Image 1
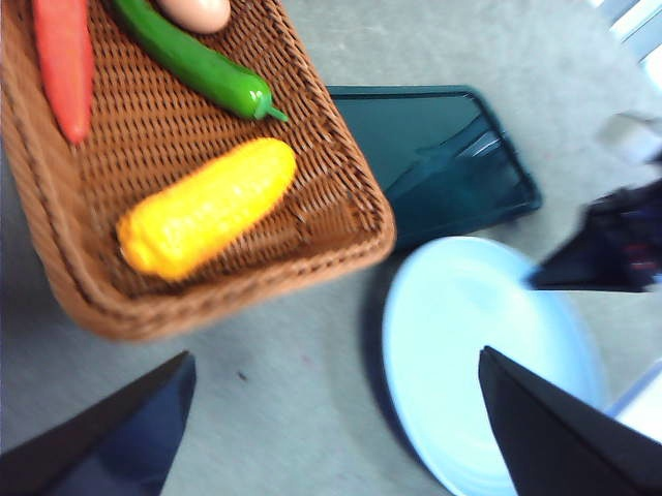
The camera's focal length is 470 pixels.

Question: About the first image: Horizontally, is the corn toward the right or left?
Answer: left

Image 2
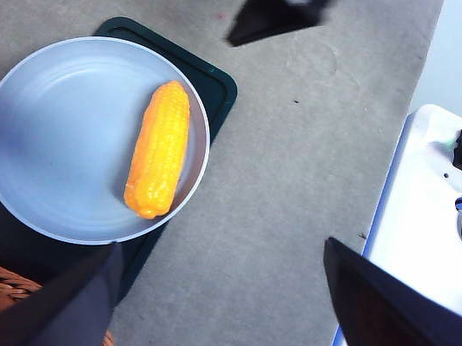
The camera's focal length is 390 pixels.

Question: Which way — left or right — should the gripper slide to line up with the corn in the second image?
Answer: left

